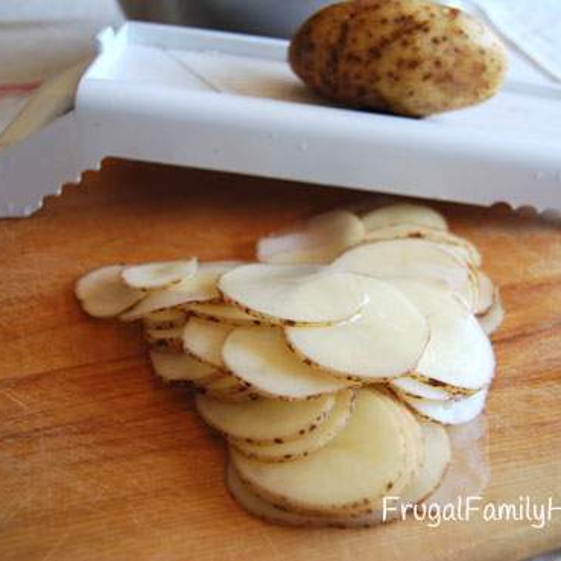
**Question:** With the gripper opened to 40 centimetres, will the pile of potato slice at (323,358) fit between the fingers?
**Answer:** Yes

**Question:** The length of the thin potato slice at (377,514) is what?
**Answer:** 7.7 centimetres

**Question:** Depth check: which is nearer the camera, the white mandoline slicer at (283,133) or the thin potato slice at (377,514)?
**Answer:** The thin potato slice

